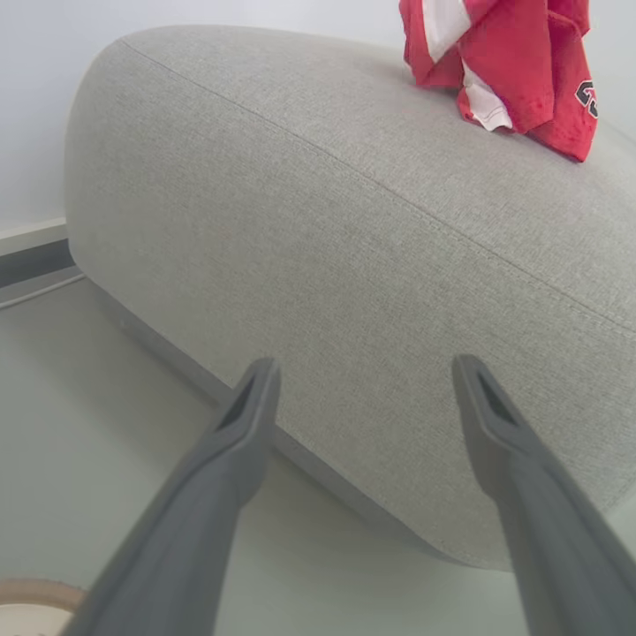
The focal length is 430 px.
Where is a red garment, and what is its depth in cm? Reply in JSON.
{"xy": [497, 47], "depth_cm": 31.9}
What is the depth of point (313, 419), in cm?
33.7
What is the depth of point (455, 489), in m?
0.298
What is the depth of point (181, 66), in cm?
31.7
